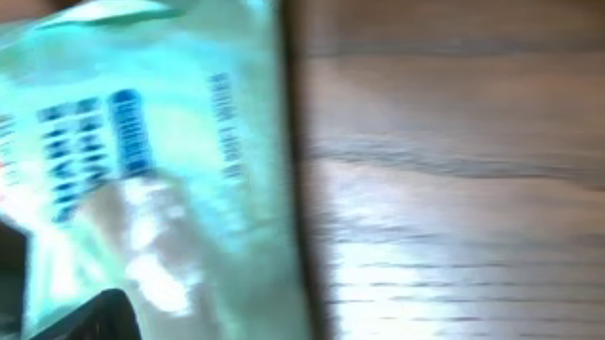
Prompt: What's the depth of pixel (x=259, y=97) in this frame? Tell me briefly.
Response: Maybe 13.5 cm.

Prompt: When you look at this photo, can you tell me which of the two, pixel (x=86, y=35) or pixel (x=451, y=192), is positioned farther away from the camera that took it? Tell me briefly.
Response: Pixel (x=451, y=192).

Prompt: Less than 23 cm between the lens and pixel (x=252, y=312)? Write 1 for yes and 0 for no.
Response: 1

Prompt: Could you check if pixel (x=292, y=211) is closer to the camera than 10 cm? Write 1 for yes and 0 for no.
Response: 0

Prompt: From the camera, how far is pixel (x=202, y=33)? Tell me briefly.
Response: Roughly 12.8 cm from the viewpoint.

